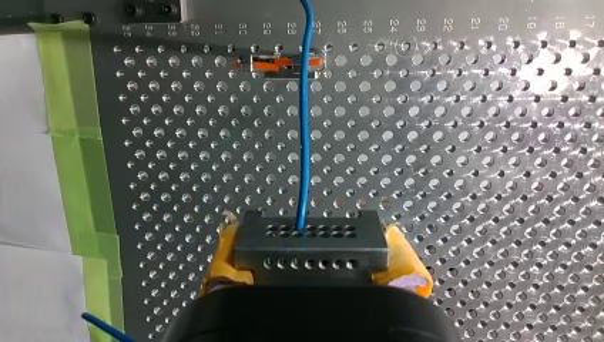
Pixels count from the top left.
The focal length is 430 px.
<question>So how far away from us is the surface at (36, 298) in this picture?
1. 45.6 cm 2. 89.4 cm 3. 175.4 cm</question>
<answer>1</answer>
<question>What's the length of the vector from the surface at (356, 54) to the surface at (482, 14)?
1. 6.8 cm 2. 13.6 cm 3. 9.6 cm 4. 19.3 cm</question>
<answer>3</answer>
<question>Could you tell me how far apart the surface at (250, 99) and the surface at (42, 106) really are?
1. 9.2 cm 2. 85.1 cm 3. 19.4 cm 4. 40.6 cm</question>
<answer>3</answer>
